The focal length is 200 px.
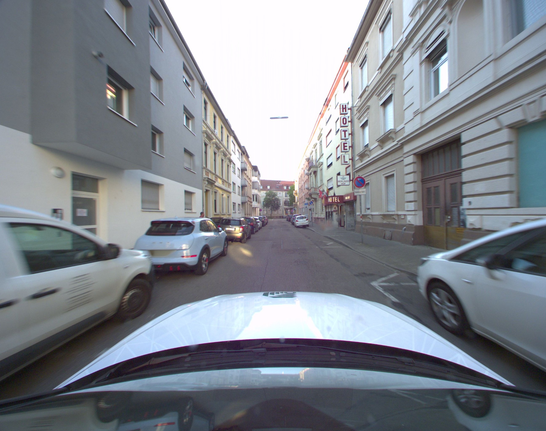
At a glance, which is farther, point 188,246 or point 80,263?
point 188,246

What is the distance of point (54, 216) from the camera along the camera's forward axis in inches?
87.1

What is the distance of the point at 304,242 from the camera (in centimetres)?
1178

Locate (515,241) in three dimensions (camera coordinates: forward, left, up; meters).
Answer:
(2.00, -2.33, -0.26)

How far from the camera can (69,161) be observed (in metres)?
5.67

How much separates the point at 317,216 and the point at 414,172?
70.8 ft

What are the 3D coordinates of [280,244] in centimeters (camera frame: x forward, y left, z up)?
(1082, -19, -158)

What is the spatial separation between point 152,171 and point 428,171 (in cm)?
1207

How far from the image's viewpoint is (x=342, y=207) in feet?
68.2

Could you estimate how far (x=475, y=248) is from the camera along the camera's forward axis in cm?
237

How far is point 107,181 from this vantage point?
697 centimetres

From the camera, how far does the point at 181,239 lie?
16.8ft

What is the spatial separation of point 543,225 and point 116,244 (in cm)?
466

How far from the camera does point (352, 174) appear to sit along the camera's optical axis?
16.7 m

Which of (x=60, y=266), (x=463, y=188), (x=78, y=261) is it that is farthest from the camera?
(x=463, y=188)

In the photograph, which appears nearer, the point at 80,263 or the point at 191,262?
the point at 80,263

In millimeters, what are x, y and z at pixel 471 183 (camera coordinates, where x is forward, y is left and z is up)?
(6153, -5876, 915)

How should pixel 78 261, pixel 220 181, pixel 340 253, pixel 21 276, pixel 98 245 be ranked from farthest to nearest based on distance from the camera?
pixel 220 181 > pixel 340 253 > pixel 98 245 > pixel 78 261 > pixel 21 276

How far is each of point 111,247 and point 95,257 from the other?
0.65ft

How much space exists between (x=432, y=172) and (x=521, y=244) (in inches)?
295

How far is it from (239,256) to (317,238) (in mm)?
7081

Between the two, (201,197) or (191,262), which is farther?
(201,197)

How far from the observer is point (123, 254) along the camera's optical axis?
2828mm
